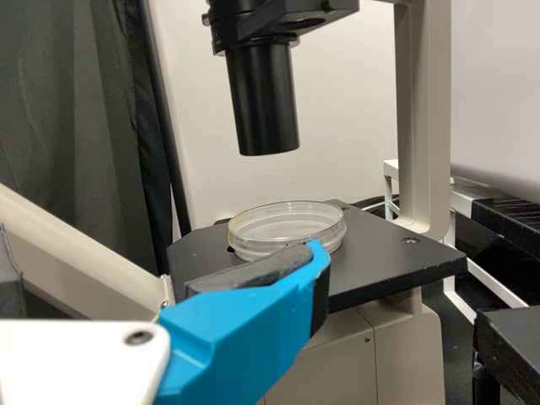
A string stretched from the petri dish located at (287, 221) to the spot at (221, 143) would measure 75.2 cm.
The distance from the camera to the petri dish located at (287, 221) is 30.5 cm.
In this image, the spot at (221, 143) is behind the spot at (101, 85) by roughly 20.3 cm.
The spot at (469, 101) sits 42.2 cm from the camera.
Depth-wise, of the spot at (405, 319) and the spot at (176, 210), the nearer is the spot at (405, 319).
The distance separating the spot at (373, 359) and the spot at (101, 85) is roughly 78.1 cm.
